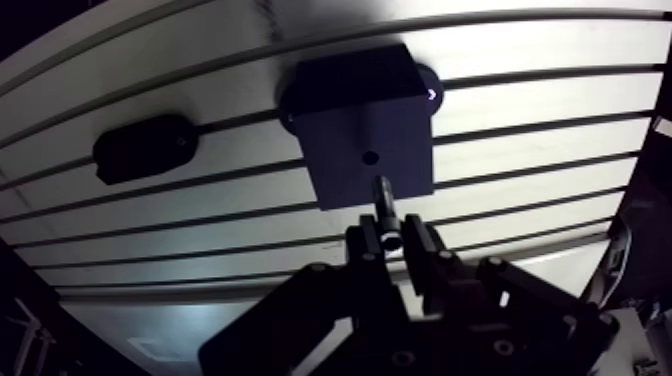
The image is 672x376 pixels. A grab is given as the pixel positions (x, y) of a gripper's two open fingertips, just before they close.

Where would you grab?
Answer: [[120, 106], [171, 182]]

